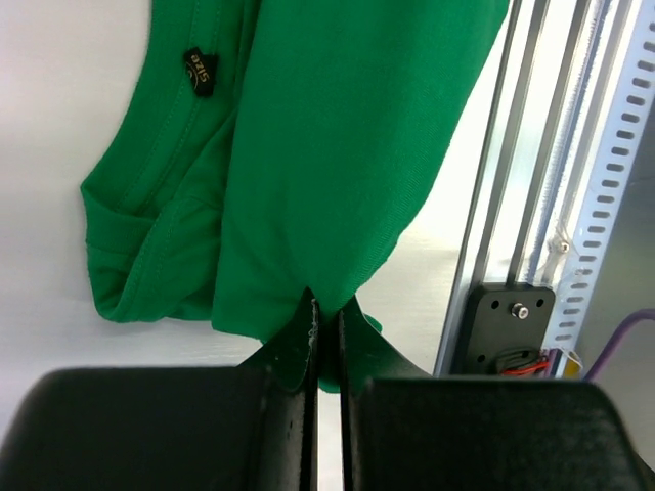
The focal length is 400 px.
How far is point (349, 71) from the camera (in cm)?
12.2
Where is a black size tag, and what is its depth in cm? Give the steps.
Position in the image: (201, 71)
Edges: (196, 94), (201, 53)
Size in the image = √((201 - 196)² + (94 - 53)²) = 41 px
Physical size ≈ 1.7 cm
Depth = focal length · physical size / size in the image = 400 · 1.7 / 41 = 16.6 cm
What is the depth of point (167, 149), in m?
0.177
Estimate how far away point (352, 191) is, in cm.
12.2
